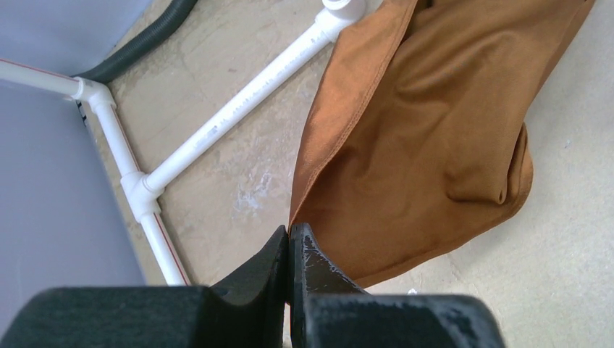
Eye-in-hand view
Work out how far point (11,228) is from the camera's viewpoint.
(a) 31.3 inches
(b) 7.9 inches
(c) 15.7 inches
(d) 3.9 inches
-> c
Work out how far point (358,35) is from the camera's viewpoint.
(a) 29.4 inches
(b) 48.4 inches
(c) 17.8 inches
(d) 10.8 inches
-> d
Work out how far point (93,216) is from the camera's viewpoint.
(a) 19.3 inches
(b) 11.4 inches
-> a
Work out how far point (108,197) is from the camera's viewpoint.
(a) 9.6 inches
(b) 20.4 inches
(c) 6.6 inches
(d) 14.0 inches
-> b
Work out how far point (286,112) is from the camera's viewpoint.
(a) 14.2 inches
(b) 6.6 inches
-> a
